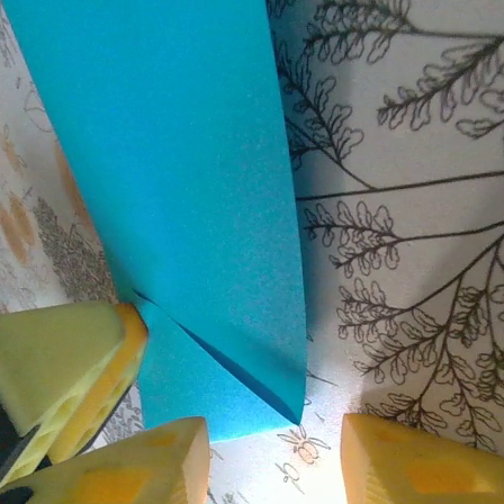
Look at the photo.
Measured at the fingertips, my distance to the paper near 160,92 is 7.6 centimetres.
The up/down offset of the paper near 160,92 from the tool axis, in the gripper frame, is 6.7 centimetres up.
